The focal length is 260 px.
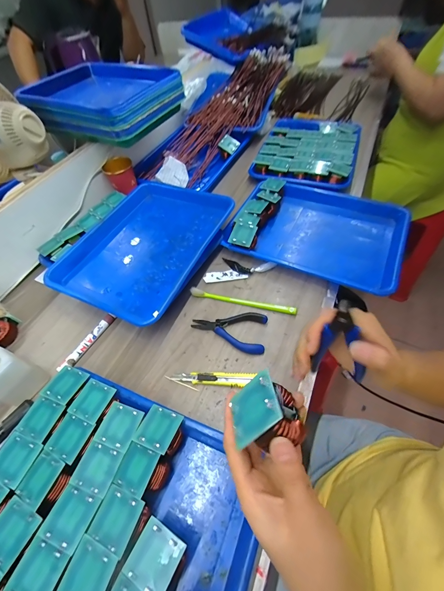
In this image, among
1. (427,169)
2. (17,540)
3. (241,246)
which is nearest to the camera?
(17,540)

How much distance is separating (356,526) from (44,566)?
327 millimetres

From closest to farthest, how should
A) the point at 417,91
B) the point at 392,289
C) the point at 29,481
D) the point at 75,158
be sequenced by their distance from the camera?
the point at 29,481
the point at 392,289
the point at 75,158
the point at 417,91

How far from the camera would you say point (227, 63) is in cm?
103.3

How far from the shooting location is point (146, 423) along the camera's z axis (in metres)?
0.316

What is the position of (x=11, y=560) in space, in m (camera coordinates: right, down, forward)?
(-0.212, 0.267, 0.259)

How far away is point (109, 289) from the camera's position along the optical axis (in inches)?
18.59

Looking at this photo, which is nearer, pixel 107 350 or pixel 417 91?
pixel 107 350

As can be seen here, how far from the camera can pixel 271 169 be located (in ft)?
2.192

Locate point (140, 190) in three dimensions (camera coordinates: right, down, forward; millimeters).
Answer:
(-195, -252, 620)

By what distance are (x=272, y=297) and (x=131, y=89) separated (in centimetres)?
64.9

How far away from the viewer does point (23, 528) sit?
0.272 meters

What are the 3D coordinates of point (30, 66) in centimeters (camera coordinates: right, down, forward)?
(-84.8, -101.6, 114.3)

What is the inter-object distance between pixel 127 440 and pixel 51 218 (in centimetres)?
49.1

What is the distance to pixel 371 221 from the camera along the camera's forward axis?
0.565 m

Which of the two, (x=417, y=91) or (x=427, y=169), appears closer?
(x=427, y=169)

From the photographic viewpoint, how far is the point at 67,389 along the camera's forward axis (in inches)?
13.70

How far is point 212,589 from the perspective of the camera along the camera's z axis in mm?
264

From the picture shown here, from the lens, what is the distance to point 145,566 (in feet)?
0.808

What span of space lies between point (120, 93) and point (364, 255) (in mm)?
710

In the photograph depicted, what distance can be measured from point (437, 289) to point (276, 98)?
116.8cm

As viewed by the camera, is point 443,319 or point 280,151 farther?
point 443,319

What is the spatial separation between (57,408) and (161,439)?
151mm
